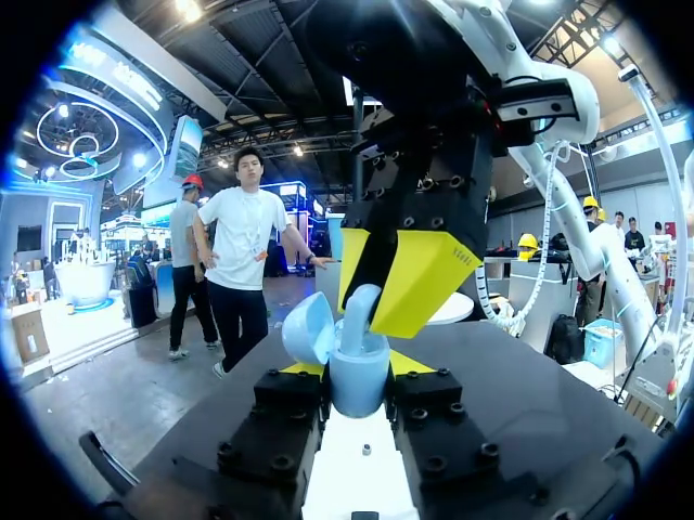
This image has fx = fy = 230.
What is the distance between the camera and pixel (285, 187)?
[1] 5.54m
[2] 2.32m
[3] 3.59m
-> [1] 5.54m
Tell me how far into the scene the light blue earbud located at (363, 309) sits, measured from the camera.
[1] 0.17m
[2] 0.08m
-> [2] 0.08m
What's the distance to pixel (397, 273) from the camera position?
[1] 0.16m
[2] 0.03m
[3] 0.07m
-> [3] 0.07m
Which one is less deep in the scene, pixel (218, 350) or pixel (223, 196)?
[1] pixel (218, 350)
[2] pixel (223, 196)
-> [2] pixel (223, 196)
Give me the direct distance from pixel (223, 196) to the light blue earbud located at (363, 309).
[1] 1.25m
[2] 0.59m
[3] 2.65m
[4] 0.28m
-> [1] 1.25m
